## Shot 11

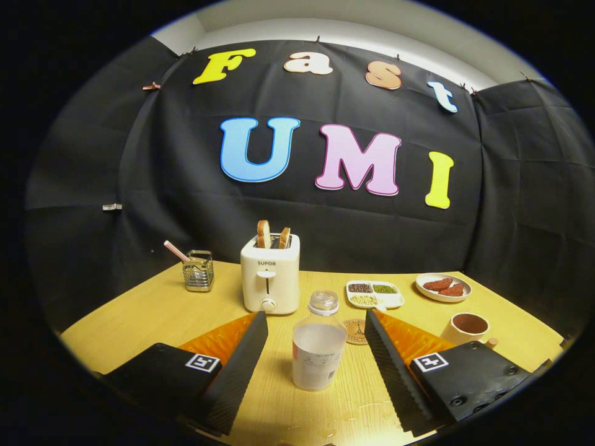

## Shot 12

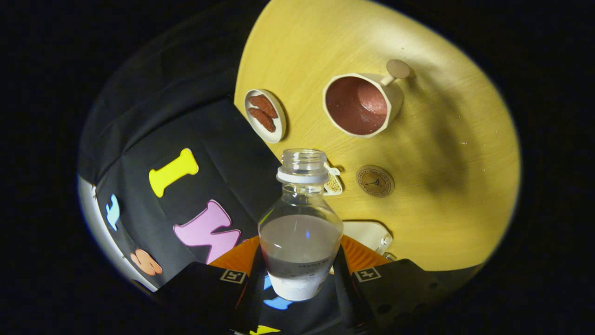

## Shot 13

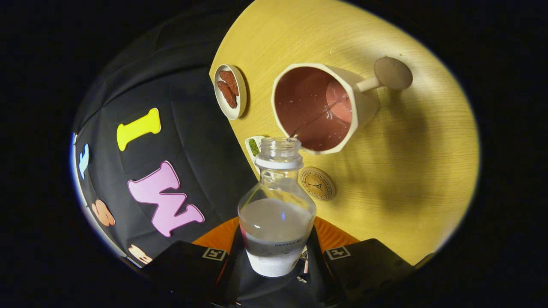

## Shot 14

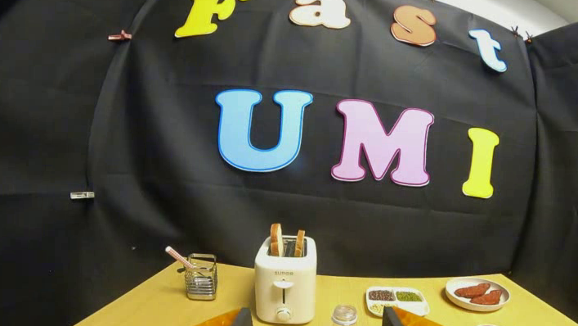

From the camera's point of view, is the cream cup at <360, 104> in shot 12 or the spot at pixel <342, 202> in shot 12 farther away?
the spot at pixel <342, 202> in shot 12
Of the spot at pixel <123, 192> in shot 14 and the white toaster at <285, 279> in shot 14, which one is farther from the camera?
the spot at pixel <123, 192> in shot 14
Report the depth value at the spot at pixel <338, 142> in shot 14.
862 millimetres
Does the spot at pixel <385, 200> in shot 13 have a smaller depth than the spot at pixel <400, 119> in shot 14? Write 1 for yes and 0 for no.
1
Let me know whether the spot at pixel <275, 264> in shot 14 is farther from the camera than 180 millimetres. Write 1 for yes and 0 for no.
1
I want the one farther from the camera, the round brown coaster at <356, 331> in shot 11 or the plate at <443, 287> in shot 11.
the plate
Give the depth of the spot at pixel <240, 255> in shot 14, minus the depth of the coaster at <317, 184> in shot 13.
509 millimetres
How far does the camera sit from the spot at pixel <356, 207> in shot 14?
837 millimetres
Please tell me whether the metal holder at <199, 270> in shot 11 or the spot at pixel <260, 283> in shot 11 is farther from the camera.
the metal holder at <199, 270> in shot 11
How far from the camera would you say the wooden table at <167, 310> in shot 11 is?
337 millimetres
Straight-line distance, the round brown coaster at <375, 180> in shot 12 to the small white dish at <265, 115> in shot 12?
394 millimetres
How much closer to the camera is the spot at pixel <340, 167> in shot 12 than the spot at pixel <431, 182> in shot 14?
440 millimetres
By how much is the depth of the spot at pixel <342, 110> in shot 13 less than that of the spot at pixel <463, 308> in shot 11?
209 millimetres
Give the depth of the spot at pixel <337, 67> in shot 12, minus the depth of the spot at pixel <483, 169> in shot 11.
-570 millimetres
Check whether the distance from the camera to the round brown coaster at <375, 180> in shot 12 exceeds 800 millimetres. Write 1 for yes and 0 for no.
0
